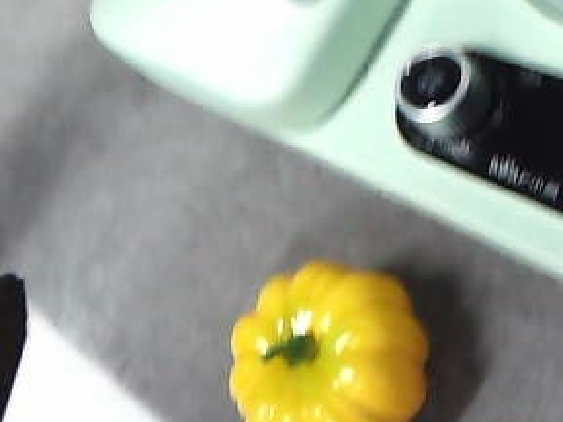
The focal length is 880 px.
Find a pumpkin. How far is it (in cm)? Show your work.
Position in the image: (329, 366)
Endpoints: (231, 368), (427, 368)
Size in the image = 427 - 231 = 196 px
True size ≈ 8.0 cm
Depth = focal length · true size / size in the image = 880 · 8.0 / 196 = 35.9 cm
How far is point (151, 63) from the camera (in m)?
0.423
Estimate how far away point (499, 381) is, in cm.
35.1
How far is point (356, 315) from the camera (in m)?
0.342
